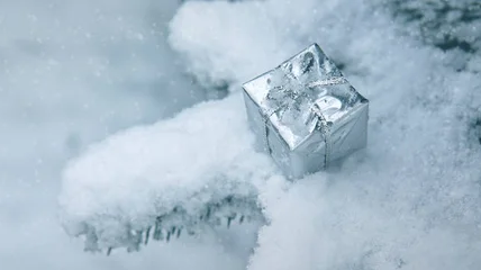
From this vantage point, how far off is the silver gift box? Measure in metres. Number only.
0.271

Compare the depth of the spot at column 190, row 62 and the spot at column 381, row 234. Which is farther?
spot at column 190, row 62

From where this photo was taken, how far away is the spot at column 245, row 1? Measure in metres. Number only.
0.340

Please tell me the depth of the spot at column 233, row 209 as seen from the camera. Measure in metres. Number only.
0.307

If you stretched a string from the silver gift box at column 306, row 114 straight to the spot at column 381, row 234, how long would it be? Measure in metres. Number only.
0.052

Straight-line distance, the spot at column 233, row 209 to the spot at column 190, row 62? Measure in metres. Number only.
0.066

